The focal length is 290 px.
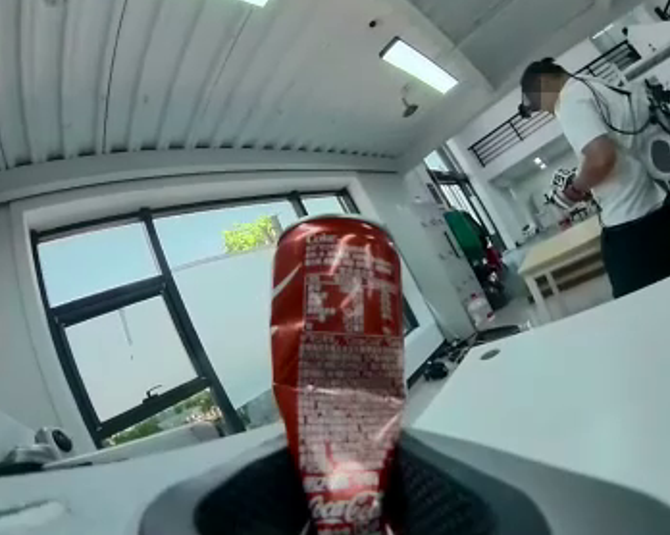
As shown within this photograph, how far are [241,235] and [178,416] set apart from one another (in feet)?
5.485

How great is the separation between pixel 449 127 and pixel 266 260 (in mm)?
3037

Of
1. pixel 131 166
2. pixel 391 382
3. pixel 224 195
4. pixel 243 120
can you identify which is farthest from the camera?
pixel 224 195

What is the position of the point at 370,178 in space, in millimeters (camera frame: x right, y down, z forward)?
(487, -1247, 3939)

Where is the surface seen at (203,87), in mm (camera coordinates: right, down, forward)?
(-909, -1240, 1755)

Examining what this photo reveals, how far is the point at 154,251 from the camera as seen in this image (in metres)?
2.111

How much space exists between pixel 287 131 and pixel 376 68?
1017mm

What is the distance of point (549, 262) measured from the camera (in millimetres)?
1382

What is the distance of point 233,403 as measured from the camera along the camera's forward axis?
6.649 feet

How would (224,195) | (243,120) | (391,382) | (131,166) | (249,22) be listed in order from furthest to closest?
(224,195), (243,120), (131,166), (249,22), (391,382)

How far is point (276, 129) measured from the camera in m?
2.597

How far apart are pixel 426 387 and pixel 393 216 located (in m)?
1.997

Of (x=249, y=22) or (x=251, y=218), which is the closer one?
(x=249, y=22)

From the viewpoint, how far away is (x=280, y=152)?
2.896m

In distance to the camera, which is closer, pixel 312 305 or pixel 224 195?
pixel 312 305

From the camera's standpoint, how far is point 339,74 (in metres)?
2.250

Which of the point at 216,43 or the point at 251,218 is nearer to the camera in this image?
the point at 216,43

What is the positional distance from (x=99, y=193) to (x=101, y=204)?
0.110 metres

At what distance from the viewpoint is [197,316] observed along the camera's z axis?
2.154 m

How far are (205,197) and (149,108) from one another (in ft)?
3.181

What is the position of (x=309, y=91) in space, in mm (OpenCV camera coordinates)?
(-232, -1510, 2300)

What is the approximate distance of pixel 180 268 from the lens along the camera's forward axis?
2.240 metres

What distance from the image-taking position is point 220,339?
2190 mm
